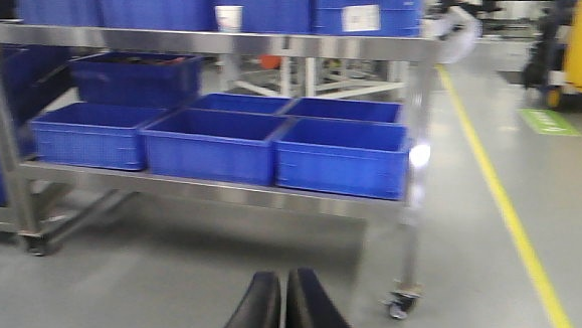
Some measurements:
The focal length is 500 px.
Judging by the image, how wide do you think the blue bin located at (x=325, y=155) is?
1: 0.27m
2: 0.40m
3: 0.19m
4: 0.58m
2

